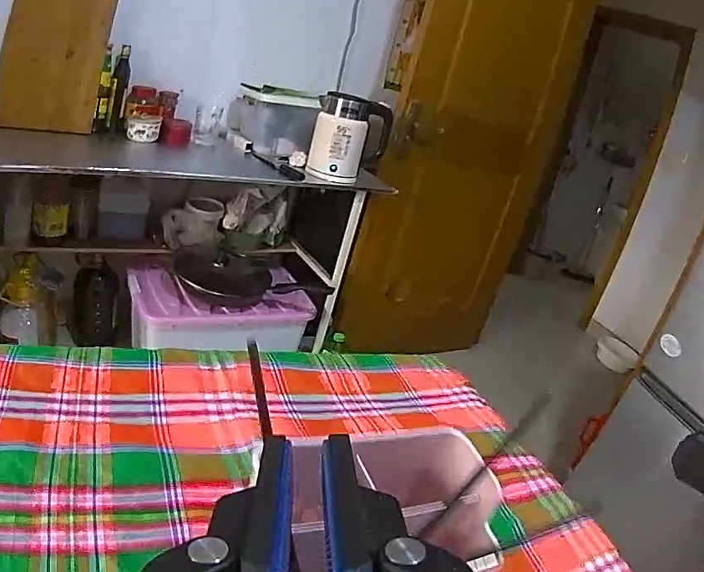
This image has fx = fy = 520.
How far away from the viewer does the surface at <445, 164> sit? Answer in a sentence.
Relative to the camera, the surface at <445, 164> sits at a depth of 1.7 m.
Can you see whether the surface at <306, 221> or the surface at <225, 291> is farther from the camera? Answer in a sentence.
Of the surface at <306, 221> and the surface at <225, 291>, the more distant from the viewpoint is the surface at <306, 221>.
distance camera the surface at <678, 405>
Answer in a sentence.
The estimated depth of the surface at <678, 405> from the camera is 1.0 m.
Check if the surface at <43, 242> is closer to camera than the surface at <429, 215>.
yes
depth from camera for the surface at <113, 61>
Answer in a sentence.
The camera sees the surface at <113, 61> at a depth of 1.3 m.
